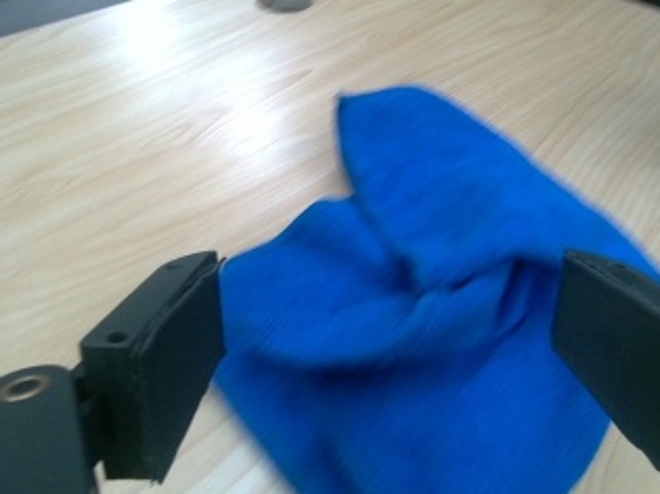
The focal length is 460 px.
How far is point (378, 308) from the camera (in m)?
0.176
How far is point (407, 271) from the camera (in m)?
0.189
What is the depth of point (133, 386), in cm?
6.3
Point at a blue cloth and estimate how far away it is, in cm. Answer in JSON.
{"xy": [405, 394], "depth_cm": 16.2}
